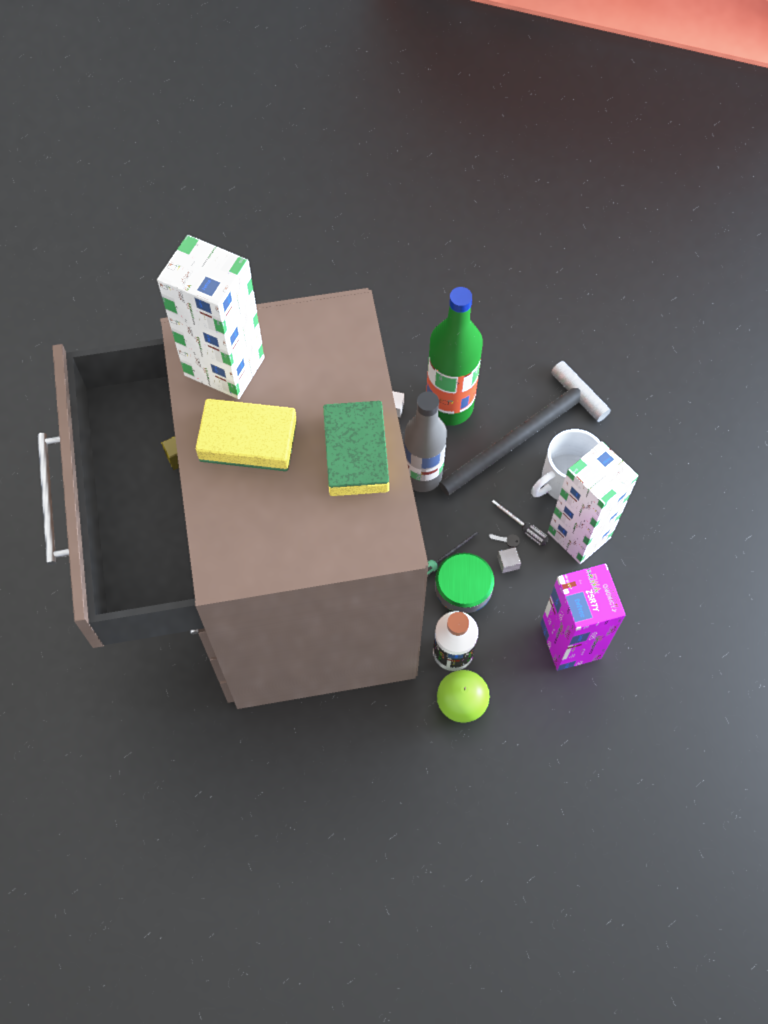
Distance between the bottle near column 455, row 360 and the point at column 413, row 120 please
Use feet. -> 2.1 ft
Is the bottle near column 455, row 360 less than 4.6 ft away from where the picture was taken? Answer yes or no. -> no
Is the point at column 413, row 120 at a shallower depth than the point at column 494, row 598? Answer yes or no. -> no
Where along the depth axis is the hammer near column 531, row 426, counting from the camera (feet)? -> 6.2 ft
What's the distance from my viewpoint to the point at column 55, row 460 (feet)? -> 6.2 ft
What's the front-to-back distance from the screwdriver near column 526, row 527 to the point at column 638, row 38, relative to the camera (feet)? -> 1.4 ft
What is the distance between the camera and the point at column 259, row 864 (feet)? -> 5.4 ft
